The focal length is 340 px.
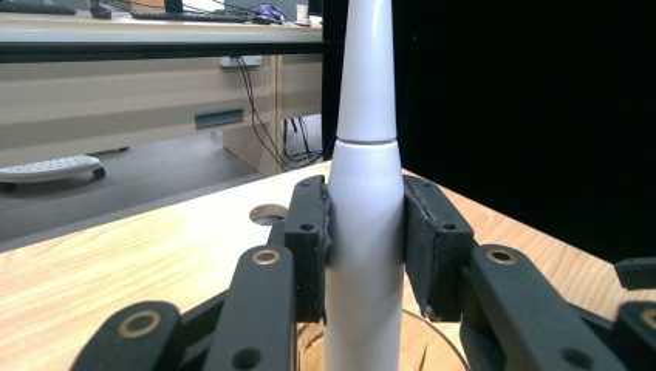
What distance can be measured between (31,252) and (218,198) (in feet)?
0.62

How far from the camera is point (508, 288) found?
0.199 feet

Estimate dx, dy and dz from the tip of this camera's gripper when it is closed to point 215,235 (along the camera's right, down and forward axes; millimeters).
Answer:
(-131, 47, 249)

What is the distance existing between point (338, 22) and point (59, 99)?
37.15 inches

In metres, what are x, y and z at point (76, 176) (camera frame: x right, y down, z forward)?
(-1.194, -0.042, 1.579)

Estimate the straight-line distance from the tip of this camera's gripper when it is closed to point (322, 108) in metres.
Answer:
1.32

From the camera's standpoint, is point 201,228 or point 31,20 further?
point 31,20

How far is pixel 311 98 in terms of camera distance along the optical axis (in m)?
1.64

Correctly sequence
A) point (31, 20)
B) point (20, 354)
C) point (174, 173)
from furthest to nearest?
point (174, 173) > point (31, 20) > point (20, 354)

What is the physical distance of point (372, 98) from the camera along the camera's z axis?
91 mm

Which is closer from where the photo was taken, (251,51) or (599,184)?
(599,184)

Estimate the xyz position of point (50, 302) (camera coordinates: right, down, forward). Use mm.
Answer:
(-228, 95, 273)

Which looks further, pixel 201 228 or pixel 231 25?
pixel 231 25

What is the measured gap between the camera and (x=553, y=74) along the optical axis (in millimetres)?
784

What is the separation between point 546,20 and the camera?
76.7 cm

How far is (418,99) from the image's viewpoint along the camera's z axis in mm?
1123

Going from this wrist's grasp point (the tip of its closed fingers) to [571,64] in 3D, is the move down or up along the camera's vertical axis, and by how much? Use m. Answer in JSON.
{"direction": "up", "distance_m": 0.282}

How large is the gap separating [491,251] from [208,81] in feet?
4.52

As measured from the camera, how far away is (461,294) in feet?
0.25

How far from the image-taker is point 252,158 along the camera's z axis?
176.4 centimetres

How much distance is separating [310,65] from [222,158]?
28.56 inches

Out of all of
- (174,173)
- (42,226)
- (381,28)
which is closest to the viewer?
(381,28)

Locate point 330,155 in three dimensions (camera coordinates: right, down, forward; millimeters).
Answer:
(9, -134, 1477)

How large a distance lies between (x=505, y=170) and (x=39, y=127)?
140.0cm

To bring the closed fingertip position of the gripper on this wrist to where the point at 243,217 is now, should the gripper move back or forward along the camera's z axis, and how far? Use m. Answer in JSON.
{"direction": "forward", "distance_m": 0.284}

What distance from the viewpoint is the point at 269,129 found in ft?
5.13

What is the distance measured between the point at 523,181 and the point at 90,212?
61.41 inches
